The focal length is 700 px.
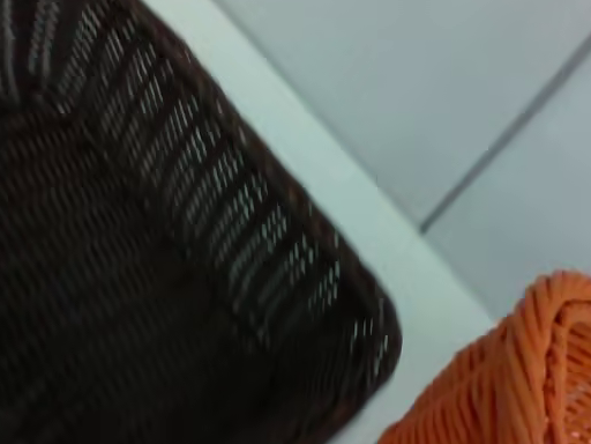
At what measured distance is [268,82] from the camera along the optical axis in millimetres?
541

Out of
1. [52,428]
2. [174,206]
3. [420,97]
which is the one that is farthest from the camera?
[420,97]

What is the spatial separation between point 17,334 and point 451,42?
0.32m

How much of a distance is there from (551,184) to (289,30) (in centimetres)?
22.8

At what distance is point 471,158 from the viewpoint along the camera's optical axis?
1.606 ft

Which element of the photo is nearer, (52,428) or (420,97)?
(52,428)

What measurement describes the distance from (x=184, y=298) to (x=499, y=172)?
233 mm

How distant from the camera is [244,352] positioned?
39.7 cm

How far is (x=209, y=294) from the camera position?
1.339 ft

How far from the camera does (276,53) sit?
1.821ft

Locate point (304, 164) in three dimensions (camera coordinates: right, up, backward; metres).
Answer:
(0.006, 0.042, -0.509)

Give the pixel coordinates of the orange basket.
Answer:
[511, 429]

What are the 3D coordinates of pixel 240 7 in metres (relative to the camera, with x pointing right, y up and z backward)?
(-0.043, 0.169, -0.562)

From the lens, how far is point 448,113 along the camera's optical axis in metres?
0.49

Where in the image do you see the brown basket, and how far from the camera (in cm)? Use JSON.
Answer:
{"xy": [107, 278], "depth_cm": 38.8}

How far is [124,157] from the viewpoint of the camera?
0.43 m

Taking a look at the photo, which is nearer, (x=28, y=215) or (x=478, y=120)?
(x=28, y=215)

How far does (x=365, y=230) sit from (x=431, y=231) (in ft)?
0.19

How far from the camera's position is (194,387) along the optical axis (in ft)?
1.22
